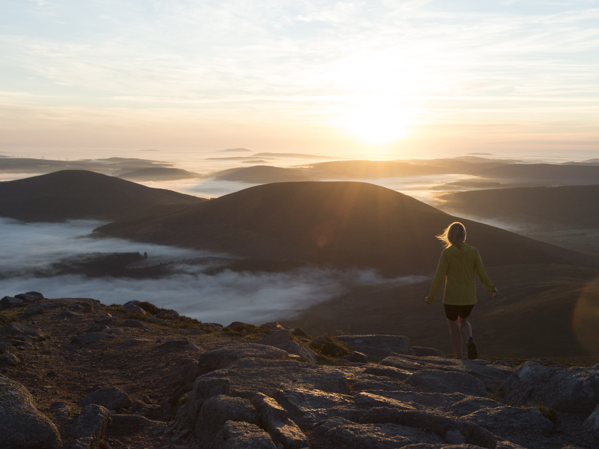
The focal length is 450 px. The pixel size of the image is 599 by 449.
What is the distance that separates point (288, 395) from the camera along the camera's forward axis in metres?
6.24

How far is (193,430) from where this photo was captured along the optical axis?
248 inches

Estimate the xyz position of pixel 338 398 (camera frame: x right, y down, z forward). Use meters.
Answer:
(0.55, 2.46, 6.39)

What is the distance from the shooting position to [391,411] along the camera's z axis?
217 inches

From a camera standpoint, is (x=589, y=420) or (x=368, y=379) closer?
(x=589, y=420)

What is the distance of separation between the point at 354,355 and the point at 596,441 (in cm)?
703

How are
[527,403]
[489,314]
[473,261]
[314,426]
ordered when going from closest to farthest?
[314,426] → [527,403] → [473,261] → [489,314]

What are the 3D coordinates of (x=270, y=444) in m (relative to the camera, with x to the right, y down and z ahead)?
(-0.30, 2.38, 4.91)

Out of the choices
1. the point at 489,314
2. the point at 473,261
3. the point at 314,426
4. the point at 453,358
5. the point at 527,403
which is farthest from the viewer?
the point at 489,314

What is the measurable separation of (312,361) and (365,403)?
3738 mm

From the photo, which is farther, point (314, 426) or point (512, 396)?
point (512, 396)

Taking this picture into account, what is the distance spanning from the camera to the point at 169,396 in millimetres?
8214

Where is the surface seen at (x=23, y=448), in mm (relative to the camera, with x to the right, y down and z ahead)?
(-3291, 2688, 5560)

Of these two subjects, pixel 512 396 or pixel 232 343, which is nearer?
pixel 512 396

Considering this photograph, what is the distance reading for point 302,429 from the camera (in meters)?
5.43

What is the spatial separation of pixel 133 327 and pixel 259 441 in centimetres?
1219

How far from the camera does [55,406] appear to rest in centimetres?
716

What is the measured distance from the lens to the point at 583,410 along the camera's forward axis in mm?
6203

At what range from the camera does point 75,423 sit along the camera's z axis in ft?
21.1

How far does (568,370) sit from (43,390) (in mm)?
9267

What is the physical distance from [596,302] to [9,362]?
49.3 metres

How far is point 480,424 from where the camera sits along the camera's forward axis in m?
5.47

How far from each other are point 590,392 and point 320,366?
4.43m
